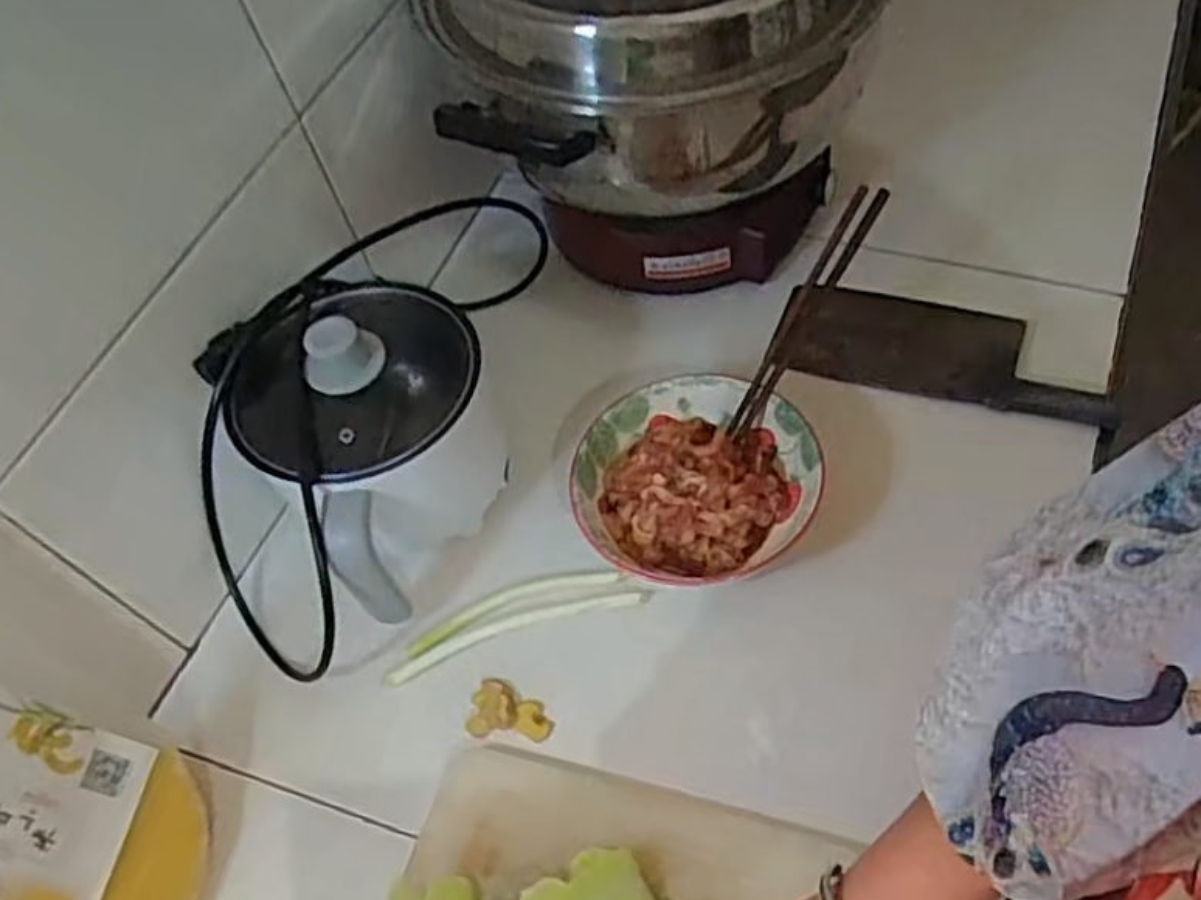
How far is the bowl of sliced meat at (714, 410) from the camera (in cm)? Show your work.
Opposite edges: (566, 481), (825, 481)
Physical span: about 18.8 cm
Span in pixels = 825 - 566 = 259 px
Focal length: about 930 px
Distance = focal length * physical span / span in pixels = 930 * 18.8 / 259 = 67.5 cm
